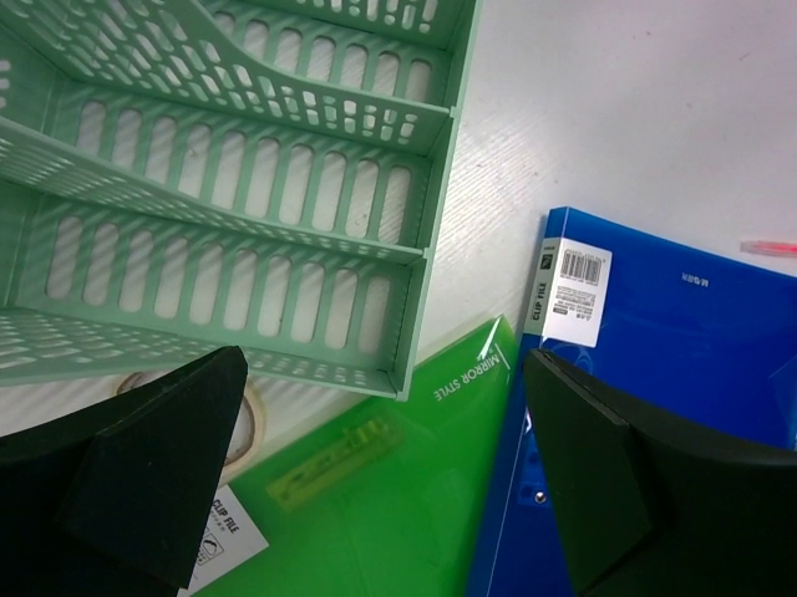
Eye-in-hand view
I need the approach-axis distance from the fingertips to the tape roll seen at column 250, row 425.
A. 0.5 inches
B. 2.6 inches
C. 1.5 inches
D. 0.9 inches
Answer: B.
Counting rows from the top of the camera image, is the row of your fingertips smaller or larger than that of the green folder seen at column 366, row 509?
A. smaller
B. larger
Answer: A.
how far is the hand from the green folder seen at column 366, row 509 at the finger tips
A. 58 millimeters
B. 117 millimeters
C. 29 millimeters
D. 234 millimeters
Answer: D.
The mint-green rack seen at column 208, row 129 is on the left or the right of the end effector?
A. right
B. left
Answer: B.
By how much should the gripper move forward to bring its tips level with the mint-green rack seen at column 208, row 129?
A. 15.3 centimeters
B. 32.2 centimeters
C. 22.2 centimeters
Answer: C.
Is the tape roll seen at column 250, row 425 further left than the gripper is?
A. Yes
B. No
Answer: A.
